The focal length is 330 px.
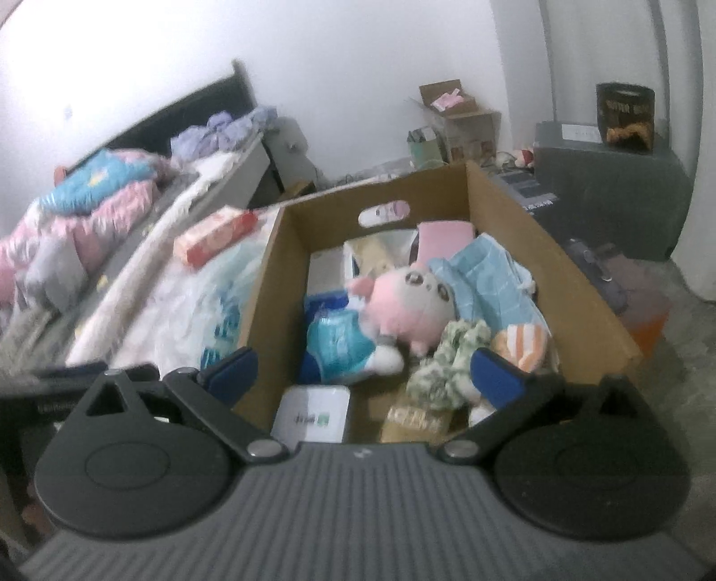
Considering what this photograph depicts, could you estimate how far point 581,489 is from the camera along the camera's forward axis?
41 millimetres

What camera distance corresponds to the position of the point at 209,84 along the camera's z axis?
1713mm

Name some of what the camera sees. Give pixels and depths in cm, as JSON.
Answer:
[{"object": "box", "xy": [550, 250], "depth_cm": 28.0}, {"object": "pink plush", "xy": [402, 304], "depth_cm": 33.3}, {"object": "striped cloth", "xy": [523, 344], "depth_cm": 26.5}]

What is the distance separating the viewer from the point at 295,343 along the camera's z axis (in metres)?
0.371

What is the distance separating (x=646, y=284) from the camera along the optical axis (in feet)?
1.239

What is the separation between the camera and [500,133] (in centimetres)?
160.4

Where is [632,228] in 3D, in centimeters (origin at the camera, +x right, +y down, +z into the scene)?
(94.5, -17.3, 90.6)

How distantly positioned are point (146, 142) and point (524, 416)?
2.491 m

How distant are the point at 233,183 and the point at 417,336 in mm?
1265

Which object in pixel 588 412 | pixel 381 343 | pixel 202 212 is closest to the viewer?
pixel 588 412

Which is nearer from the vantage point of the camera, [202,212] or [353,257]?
[353,257]

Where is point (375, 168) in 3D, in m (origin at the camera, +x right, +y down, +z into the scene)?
(0.063, -0.704, 2.094)

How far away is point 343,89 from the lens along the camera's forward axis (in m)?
1.818

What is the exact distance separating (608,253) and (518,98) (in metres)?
1.283

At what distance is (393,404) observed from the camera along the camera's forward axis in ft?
1.042

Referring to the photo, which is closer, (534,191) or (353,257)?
(353,257)

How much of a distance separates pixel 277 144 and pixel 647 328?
2.132m

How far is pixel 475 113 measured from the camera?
1.555 meters
